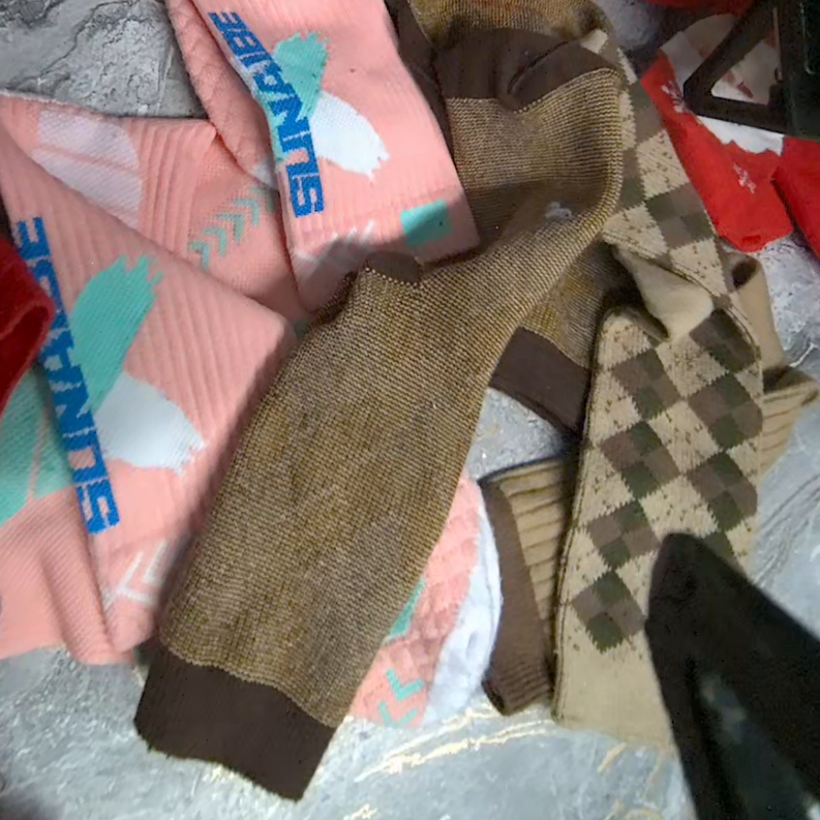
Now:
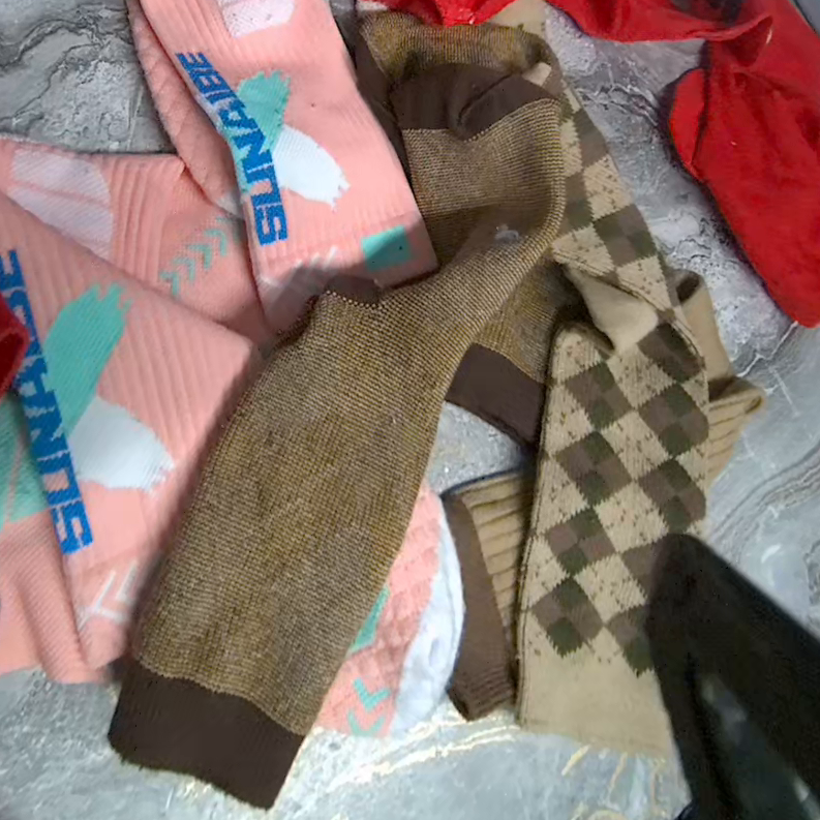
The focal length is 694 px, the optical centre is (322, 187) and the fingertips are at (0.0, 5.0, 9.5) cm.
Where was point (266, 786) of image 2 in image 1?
[295, 777]
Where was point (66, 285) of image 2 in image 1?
[94, 255]
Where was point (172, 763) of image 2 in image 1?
[199, 751]
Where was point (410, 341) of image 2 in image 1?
[453, 323]
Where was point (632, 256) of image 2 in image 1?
[686, 239]
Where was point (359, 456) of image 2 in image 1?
[397, 442]
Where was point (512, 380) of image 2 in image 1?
[556, 365]
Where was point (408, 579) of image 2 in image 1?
[446, 570]
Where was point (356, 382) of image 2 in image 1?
[395, 364]
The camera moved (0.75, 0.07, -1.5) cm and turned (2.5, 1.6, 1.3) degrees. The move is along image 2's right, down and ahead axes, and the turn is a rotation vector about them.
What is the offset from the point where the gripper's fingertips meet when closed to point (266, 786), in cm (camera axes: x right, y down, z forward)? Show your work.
Match in image 1: (295, 777)
Lens distortion: small
Corrected for the turn = (295, 777) rotated by (-2.5, -1.6, -1.3) degrees = (288, 833)
Shift in y = 833 - 786 = 47 px
Pixels from centre = 833 - 187 = 646 px
Depth = (focal length × move down - pixels from centre × move ahead) / shift = (694 × 0.07 - 646 × (-1.5)) / 47 = (48.58 - (-969)) / 47 = 1017.58 / 47 = 21.7 cm
Right of the camera ≈ -1.8 cm
Down from the camera ≈ 17.6 cm
Offset = (right, down, depth) - fingertips = (-1.8, 17.6, 21.7) - (0.0, 5.0, 9.5) = (-1.8, 12.6, 12.2) cm
Between the fingers? no
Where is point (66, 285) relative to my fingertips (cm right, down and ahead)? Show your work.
Match in image 1: (94, 255)
Lens distortion: small
Corrected for the turn = (94, 255) rotated by (-2.5, -1.6, -1.3) degrees = (73, 292)
Shift in x = 73 - 66 = 7 px, too small to triangulate
Estimated depth ≈ 22.7 cm
Right of the camera ≈ -8.4 cm
Down from the camera ≈ 3.0 cm
Offset = (right, down, depth) - fingertips = (-8.4, 3.0, 22.7) - (0.0, 5.0, 9.5) = (-8.4, -2.0, 13.2) cm
Between the fingers? no
